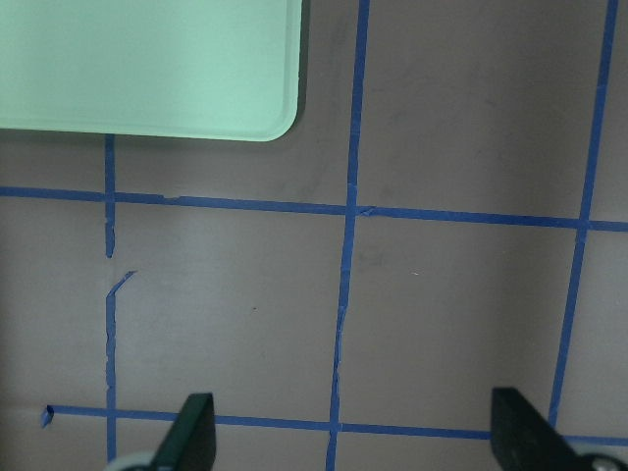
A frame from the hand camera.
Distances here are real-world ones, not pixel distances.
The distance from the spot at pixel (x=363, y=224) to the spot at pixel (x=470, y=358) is 7.3 inches.
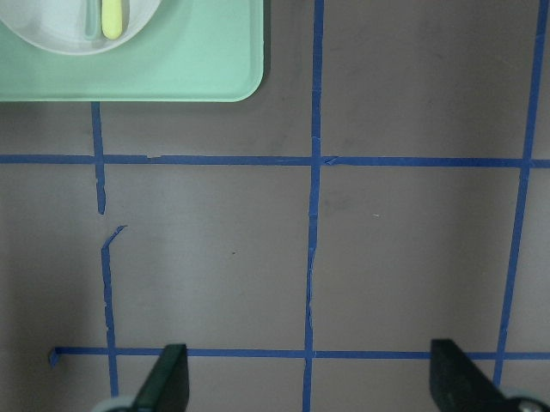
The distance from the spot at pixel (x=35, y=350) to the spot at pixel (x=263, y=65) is 17.4 inches.
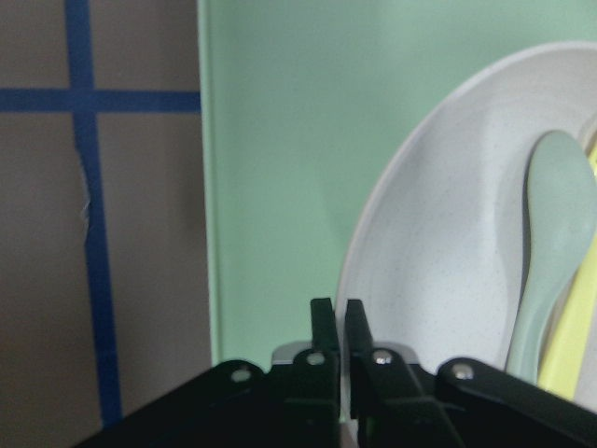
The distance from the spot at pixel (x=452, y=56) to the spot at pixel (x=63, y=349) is 9.8 inches.
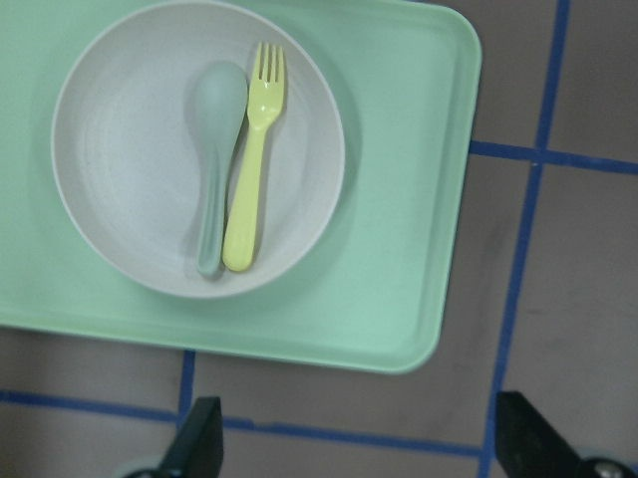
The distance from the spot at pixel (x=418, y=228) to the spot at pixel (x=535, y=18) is 6.9 inches.
